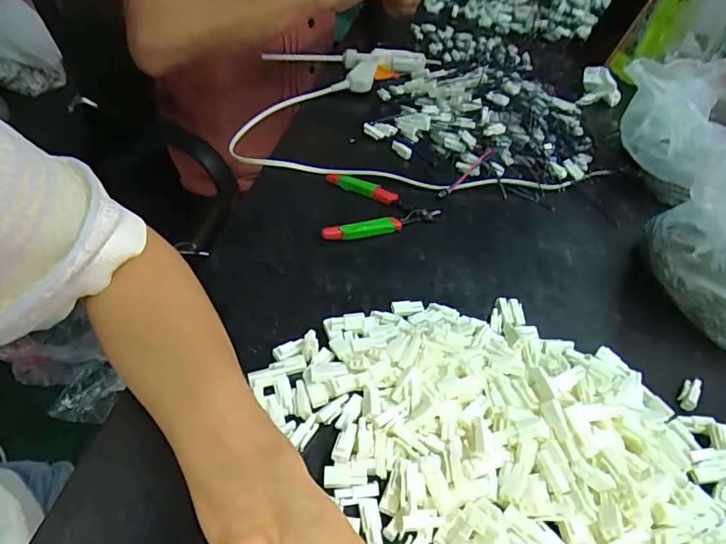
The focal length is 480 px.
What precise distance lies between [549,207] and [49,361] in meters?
1.164

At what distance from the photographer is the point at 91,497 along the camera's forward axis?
27.0 cm

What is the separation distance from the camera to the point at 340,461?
282mm

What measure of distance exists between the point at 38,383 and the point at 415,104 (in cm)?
106.9

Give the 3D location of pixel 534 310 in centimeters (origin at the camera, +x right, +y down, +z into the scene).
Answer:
(14.4, 3.2, 40.5)

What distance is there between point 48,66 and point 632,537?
9.145 feet

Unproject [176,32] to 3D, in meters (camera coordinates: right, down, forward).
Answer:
(-0.298, -0.382, 0.767)

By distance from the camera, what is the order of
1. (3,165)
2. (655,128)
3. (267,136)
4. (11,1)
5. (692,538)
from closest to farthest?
(3,165) → (692,538) → (655,128) → (267,136) → (11,1)

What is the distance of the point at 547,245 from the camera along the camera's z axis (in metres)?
0.469

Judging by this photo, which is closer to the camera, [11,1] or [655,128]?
[655,128]

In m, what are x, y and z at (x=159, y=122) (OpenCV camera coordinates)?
(-0.345, -0.253, 0.816)

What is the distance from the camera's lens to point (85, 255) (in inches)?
10.94

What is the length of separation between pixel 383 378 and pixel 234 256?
0.560ft

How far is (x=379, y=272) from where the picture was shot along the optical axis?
1.373 feet

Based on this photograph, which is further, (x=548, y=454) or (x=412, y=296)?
(x=412, y=296)

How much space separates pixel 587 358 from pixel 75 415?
1.105 metres

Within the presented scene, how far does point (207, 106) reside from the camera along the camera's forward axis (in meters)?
0.887

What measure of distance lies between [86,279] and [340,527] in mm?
214

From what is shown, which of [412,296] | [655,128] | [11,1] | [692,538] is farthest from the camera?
[11,1]

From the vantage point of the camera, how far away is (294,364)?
33.1cm

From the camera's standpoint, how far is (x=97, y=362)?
1140mm

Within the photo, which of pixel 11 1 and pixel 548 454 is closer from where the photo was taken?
pixel 548 454

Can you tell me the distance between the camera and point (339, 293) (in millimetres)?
395
